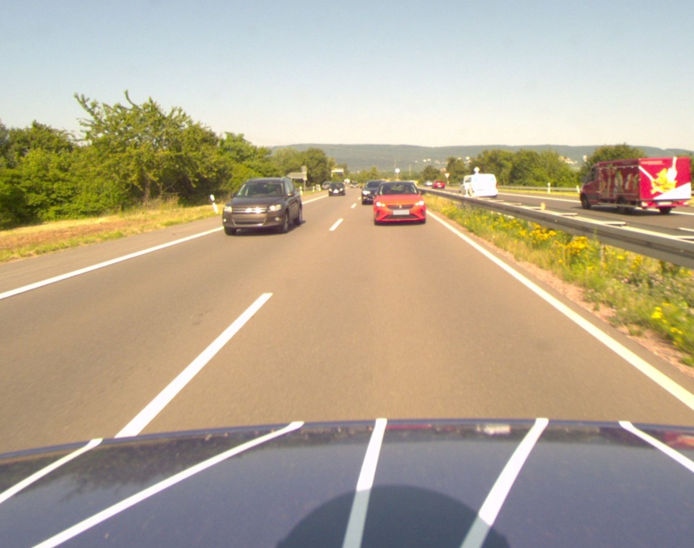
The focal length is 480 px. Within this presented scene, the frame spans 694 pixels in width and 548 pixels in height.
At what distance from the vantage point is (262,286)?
7912 millimetres

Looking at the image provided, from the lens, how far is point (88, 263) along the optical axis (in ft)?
36.0

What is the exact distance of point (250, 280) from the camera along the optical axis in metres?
8.39

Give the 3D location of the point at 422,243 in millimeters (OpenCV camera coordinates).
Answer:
(1894, -762, 11735)

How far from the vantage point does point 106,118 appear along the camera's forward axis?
32653 millimetres

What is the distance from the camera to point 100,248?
13.7 m

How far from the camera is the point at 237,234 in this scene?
14621 millimetres

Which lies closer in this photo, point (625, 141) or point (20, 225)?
point (20, 225)

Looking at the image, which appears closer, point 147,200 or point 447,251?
point 447,251

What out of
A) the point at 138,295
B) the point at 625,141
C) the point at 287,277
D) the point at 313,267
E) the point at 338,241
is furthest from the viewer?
the point at 625,141

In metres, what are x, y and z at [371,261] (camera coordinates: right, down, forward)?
(0.52, -0.28, 9.71)

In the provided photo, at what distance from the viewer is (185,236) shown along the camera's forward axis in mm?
15729

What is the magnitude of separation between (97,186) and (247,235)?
1070 inches

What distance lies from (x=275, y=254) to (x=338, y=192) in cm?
3786

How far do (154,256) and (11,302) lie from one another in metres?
3.88

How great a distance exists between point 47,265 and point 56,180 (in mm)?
29141

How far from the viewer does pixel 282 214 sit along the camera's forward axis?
1371 cm

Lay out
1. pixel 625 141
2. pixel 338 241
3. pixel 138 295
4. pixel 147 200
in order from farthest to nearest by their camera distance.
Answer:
1. pixel 625 141
2. pixel 147 200
3. pixel 338 241
4. pixel 138 295

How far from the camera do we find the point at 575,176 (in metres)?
70.9

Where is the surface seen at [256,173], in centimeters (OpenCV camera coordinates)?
(-930, -1052, 4911)

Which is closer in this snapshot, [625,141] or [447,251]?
[447,251]

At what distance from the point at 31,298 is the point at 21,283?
155 centimetres

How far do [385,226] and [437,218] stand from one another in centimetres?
308
